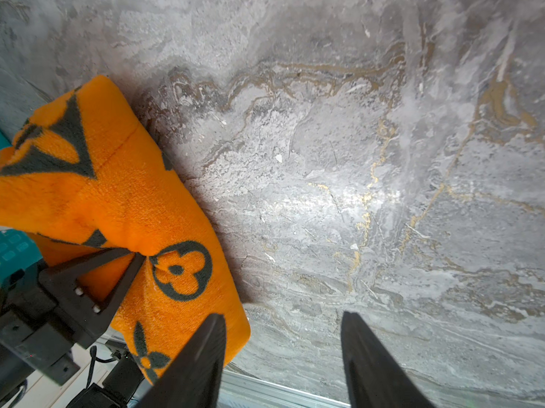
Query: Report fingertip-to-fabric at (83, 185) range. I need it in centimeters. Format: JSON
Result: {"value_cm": 16.4}
